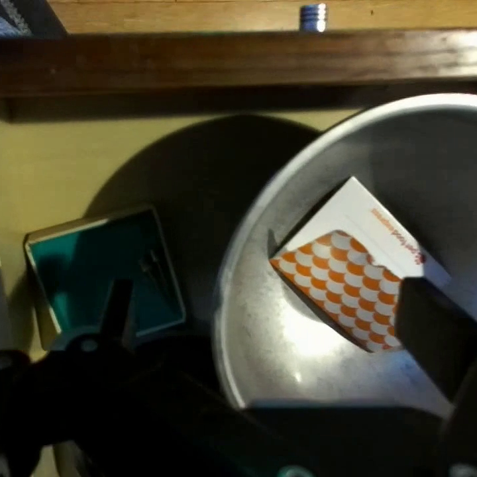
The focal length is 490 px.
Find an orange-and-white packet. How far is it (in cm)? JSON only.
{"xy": [352, 252], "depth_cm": 27.9}
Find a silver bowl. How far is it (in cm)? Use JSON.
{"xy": [467, 166], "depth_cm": 25.3}
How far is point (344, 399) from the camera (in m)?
0.289
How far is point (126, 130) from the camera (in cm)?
25.6
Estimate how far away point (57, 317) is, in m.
0.268
